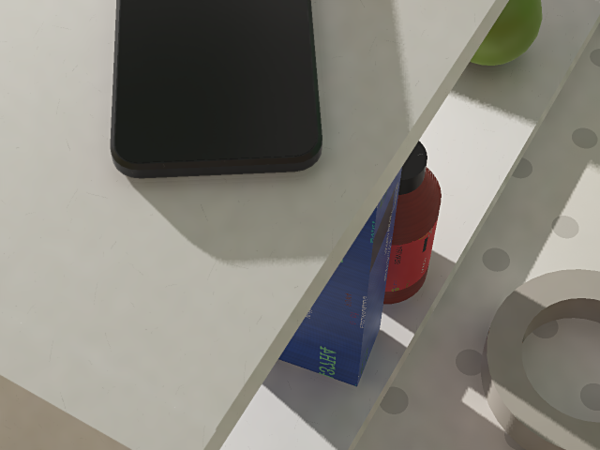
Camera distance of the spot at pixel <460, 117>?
72.6 centimeters.
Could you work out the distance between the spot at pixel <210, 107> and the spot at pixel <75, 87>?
5.4 centimeters.
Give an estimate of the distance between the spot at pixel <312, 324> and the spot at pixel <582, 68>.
30.9 centimeters.
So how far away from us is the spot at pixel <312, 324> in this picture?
58.2 centimeters.
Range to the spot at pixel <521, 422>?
60.6 centimeters.
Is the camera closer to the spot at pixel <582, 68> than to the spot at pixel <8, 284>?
No.
